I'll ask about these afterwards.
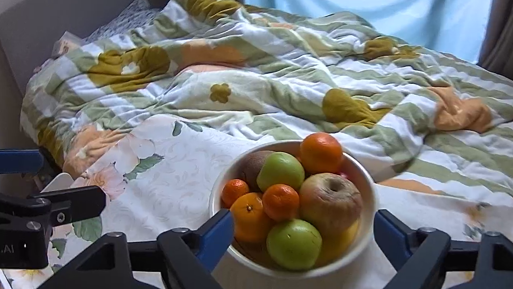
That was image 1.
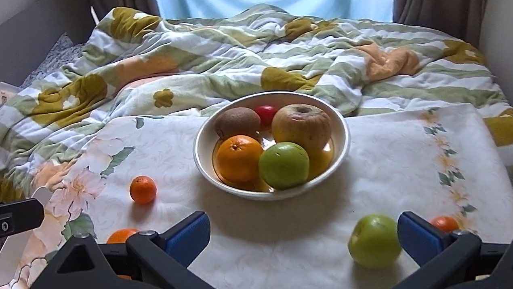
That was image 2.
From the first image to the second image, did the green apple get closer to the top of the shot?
Yes
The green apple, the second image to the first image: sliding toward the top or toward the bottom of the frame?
Toward the bottom
